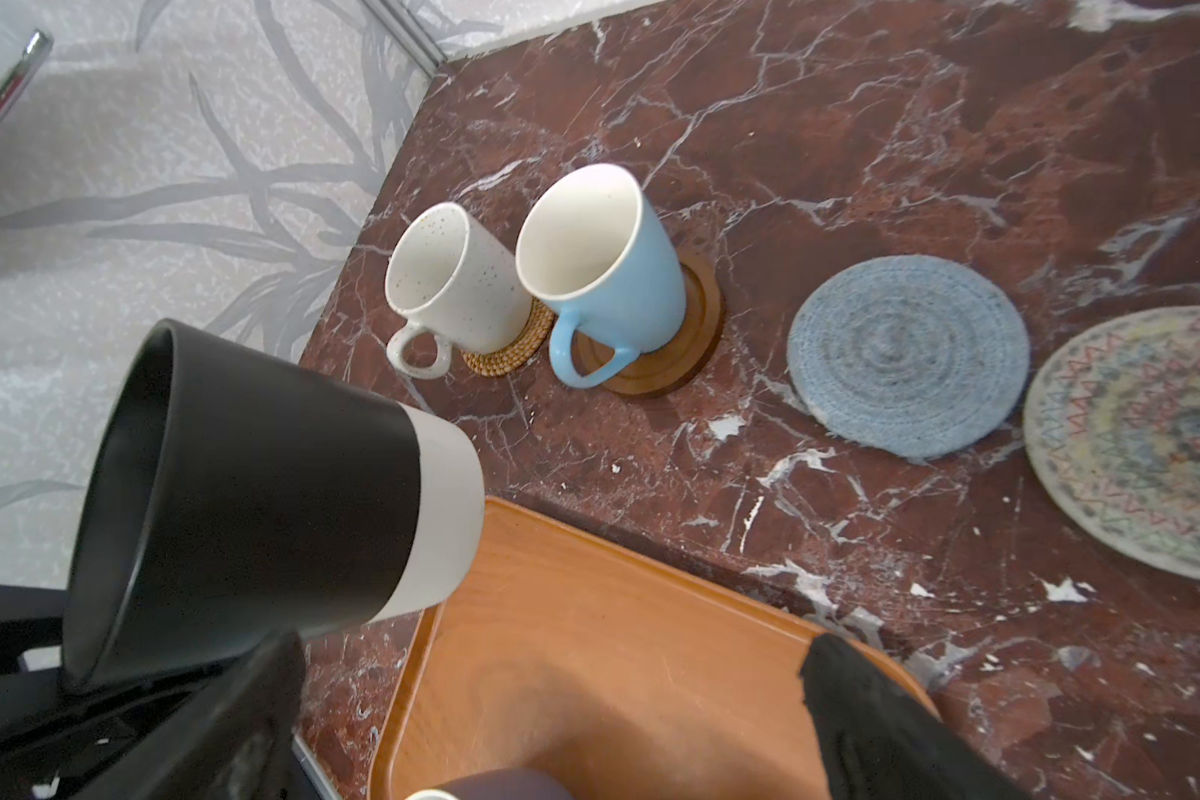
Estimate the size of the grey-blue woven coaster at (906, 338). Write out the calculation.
Actual size ≈ 10.4 cm
Edge pixels: (879, 447), (937, 258)
Size in pixels = sqrt((937 - 879)^2 + (447 - 258)^2) = 198 px
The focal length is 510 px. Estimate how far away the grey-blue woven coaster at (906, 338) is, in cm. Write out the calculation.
Depth = focal length * actual size / size in pixels = 510 * 10.4 / 198 = 26.8 cm
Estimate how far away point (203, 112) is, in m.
0.591
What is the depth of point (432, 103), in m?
0.698
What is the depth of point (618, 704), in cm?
29.3
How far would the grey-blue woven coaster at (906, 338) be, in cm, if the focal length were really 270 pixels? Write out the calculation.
Depth = focal length * actual size / size in pixels = 270 * 10.4 / 198 = 14.2 cm
